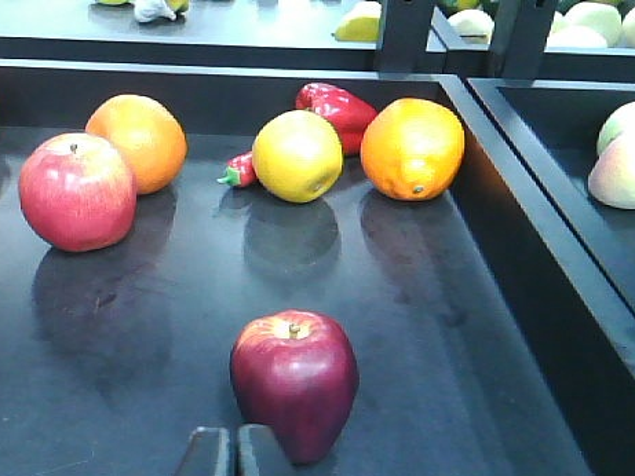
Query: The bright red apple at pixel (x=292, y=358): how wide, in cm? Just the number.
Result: 7.0
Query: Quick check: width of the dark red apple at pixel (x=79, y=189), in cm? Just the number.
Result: 9.2
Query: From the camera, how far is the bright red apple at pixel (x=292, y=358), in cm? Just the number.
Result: 36.9
